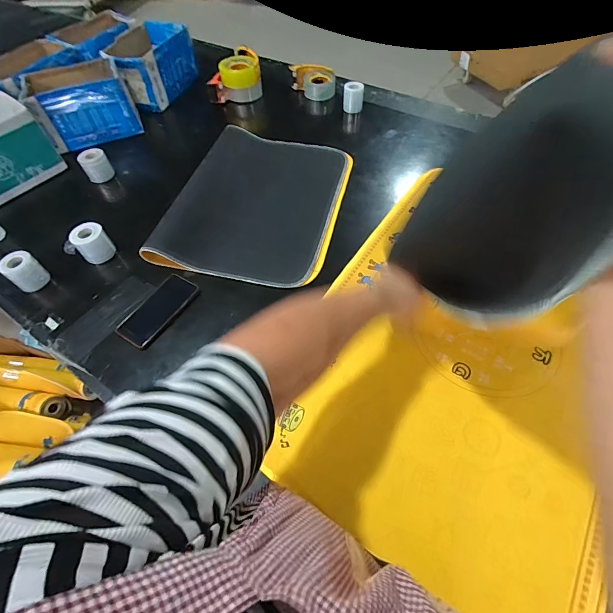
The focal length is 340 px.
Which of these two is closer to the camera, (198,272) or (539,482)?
(539,482)

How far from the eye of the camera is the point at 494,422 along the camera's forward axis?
0.515 meters

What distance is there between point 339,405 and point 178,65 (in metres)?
1.276

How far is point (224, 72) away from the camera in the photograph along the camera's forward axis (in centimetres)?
111.0

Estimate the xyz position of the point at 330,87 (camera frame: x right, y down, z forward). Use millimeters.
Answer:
(81, -734, 1149)

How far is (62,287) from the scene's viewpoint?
76.0 centimetres

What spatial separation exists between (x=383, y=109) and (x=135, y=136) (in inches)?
31.49

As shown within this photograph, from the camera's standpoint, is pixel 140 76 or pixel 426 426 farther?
pixel 140 76

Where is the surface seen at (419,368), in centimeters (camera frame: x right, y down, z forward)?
(18.6, 10.3, 56.5)

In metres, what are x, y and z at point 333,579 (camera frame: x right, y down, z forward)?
(0.016, 0.169, 0.213)

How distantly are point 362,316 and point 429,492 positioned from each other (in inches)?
10.78

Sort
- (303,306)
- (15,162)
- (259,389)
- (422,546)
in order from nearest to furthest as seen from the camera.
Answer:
(259,389) < (303,306) < (422,546) < (15,162)

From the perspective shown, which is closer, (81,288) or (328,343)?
(328,343)

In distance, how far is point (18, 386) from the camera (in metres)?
0.920

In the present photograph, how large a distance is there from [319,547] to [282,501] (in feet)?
0.160

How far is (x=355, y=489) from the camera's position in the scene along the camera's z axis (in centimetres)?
47.5

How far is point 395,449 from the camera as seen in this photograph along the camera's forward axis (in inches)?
19.82

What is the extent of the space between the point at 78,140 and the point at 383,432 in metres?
1.156

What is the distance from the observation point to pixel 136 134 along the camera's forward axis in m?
1.079

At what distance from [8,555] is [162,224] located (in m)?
0.716

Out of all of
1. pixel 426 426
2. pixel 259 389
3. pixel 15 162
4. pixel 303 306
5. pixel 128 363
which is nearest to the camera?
pixel 259 389

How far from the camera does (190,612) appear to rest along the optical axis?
0.498 feet

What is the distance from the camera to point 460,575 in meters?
0.416
